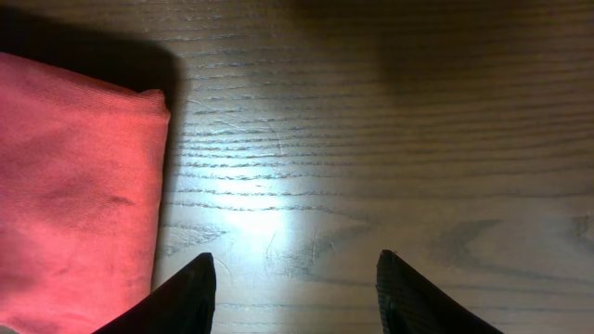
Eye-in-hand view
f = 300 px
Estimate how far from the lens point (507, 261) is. 19.4 cm.
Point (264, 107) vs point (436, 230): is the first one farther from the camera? No.
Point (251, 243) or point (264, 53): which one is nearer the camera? Point (264, 53).
